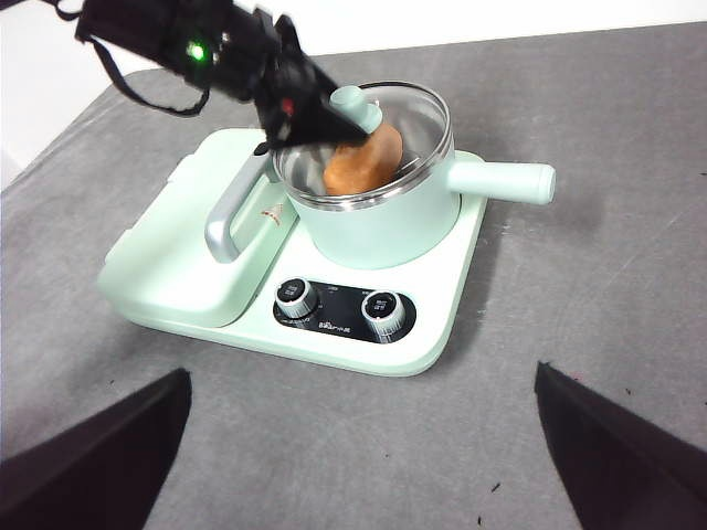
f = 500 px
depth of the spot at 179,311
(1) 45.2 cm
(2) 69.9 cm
1
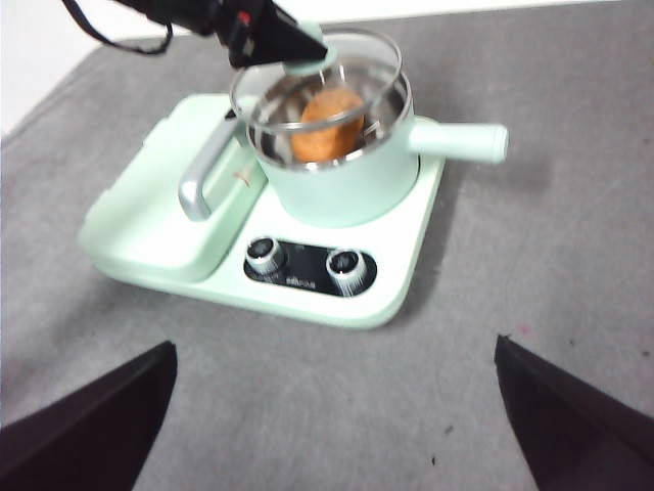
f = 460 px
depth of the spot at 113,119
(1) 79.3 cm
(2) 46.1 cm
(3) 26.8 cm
1
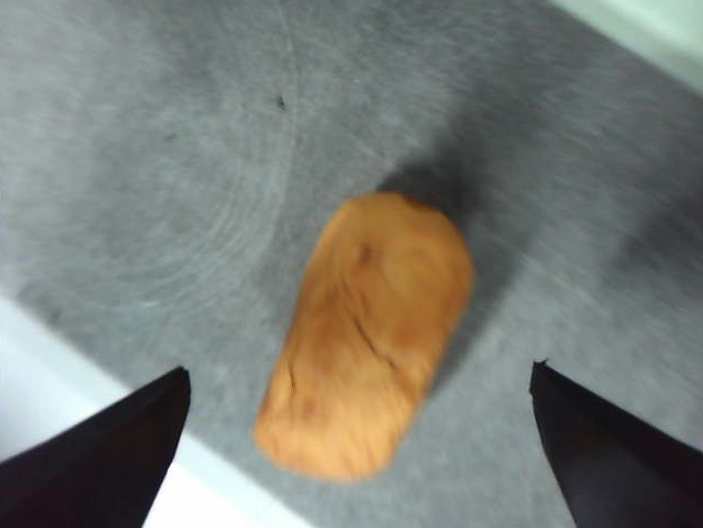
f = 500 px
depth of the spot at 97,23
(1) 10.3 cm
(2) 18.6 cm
2
